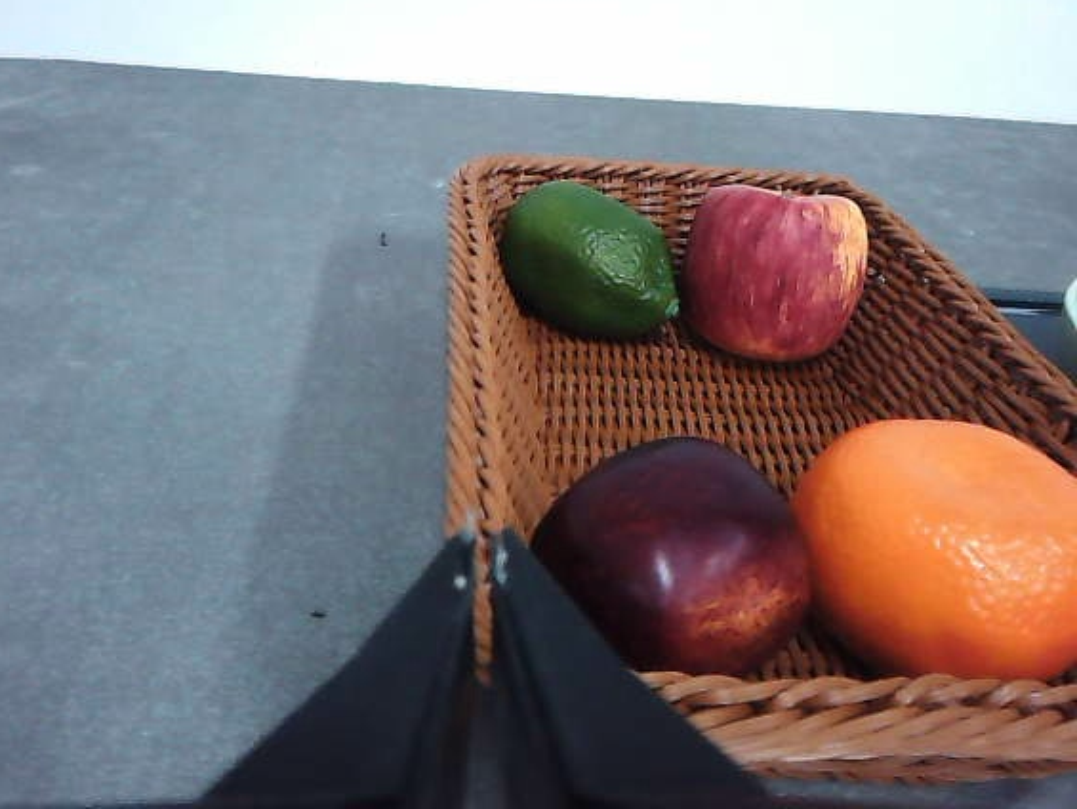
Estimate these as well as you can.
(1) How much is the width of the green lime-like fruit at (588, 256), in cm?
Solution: 5.9 cm
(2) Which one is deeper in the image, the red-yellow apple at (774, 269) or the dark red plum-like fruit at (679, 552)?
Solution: the red-yellow apple
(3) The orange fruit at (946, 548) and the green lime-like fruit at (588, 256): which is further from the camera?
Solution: the green lime-like fruit
